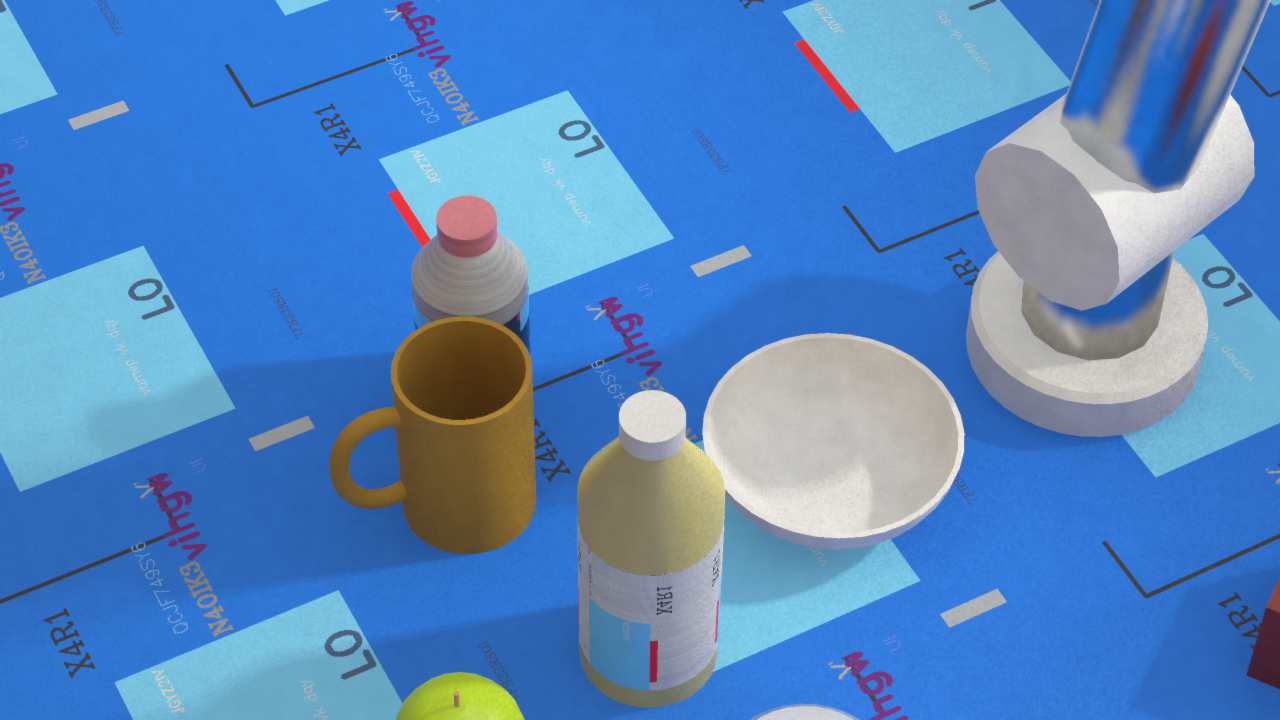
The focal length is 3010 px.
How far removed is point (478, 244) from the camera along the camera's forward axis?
4.861 ft

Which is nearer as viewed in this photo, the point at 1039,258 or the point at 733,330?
the point at 1039,258

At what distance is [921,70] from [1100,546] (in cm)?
34.9

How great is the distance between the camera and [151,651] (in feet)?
4.851

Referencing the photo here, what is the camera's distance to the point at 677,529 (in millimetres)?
1360

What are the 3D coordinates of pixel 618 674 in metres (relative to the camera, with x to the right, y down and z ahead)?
(-0.010, 0.151, 1.443)

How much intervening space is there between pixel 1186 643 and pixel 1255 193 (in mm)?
314

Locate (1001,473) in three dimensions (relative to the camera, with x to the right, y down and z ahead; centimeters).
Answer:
(18.7, 5.9, 155.4)

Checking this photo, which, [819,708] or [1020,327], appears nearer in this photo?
[819,708]

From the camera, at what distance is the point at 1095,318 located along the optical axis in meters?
1.532

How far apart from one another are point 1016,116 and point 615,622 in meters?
0.464

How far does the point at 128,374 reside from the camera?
159.2 centimetres

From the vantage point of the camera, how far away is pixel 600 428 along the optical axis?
61.84 inches

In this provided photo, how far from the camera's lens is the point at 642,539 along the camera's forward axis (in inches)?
53.54

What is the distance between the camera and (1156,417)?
5.141ft

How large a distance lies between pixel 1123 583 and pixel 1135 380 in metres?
0.110

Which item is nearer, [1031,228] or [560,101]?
[1031,228]
